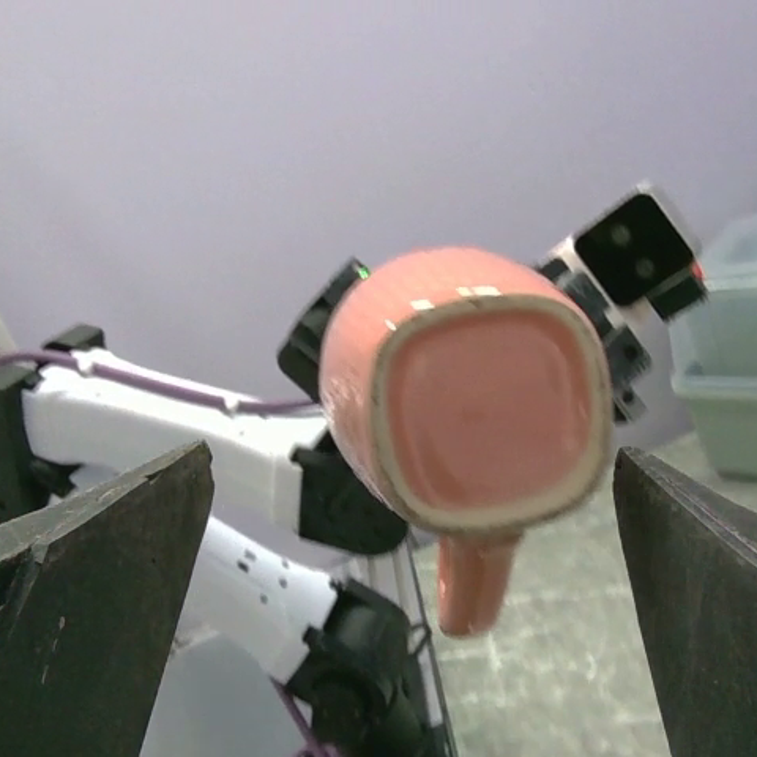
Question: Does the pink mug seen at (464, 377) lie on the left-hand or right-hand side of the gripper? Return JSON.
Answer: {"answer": "right"}

